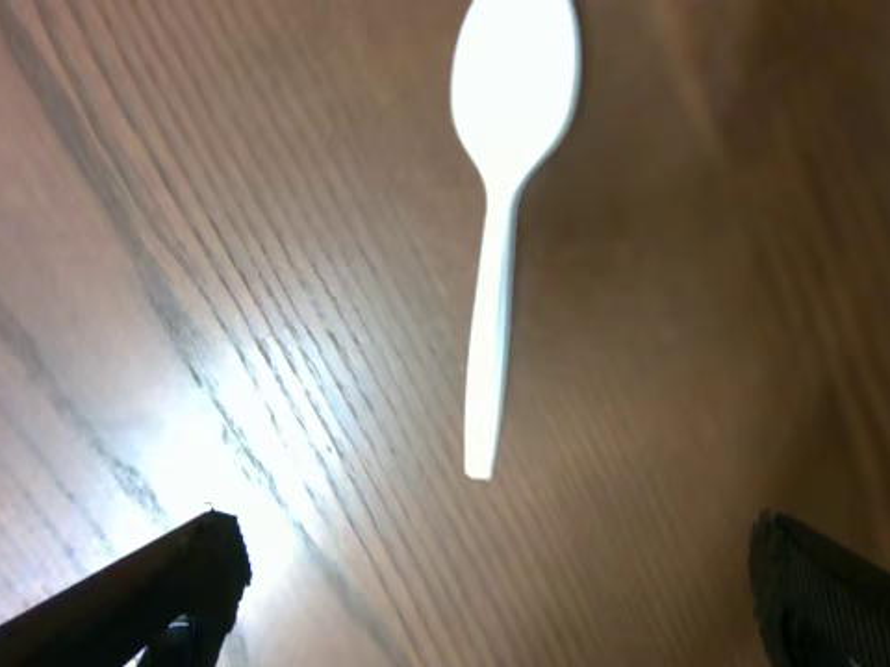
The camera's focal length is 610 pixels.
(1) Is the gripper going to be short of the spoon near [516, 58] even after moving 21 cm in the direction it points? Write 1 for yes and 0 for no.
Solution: 0
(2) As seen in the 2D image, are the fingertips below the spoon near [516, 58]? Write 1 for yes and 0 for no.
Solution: 1.
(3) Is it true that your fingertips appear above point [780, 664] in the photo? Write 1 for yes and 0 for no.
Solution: 1.
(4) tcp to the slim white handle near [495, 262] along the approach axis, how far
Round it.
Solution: That'd be 12 cm.
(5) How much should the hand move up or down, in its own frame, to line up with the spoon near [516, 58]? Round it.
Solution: Move the gripper 7 cm up.
